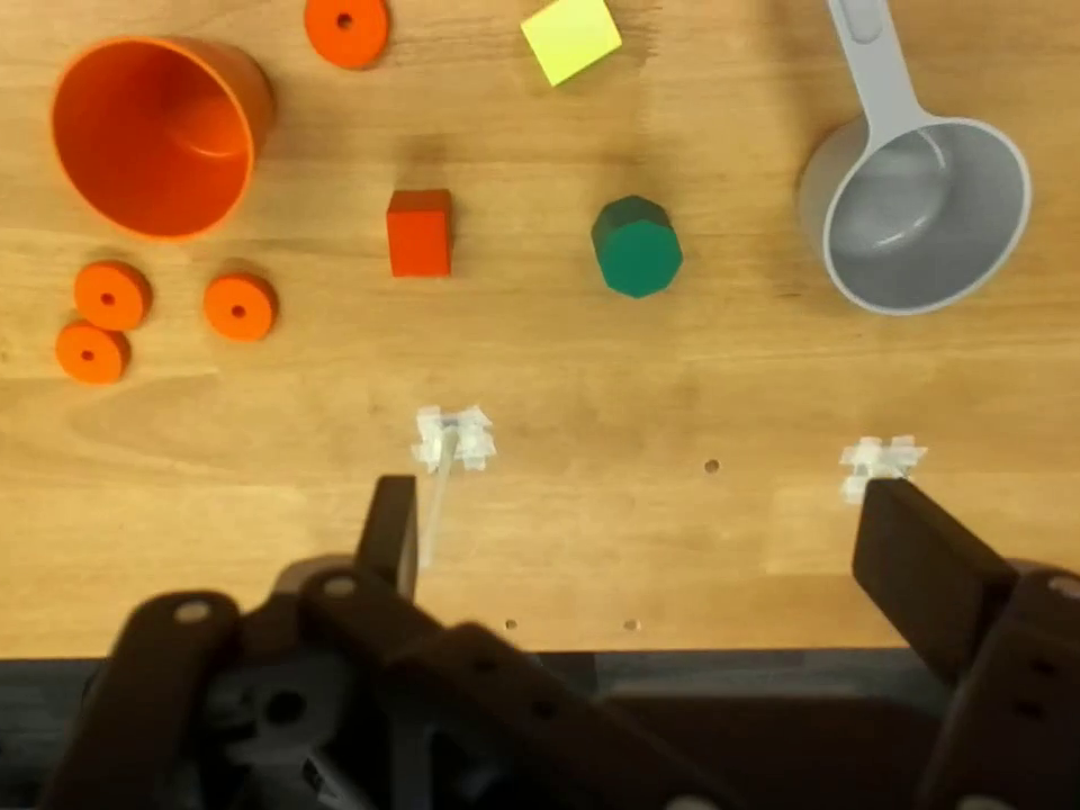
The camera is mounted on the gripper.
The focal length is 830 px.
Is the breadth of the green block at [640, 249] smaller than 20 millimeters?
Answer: no
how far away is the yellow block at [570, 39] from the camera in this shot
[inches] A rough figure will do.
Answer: 14
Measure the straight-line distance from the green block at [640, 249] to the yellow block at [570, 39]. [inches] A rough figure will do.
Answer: 4
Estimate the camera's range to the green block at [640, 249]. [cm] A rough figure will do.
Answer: 38
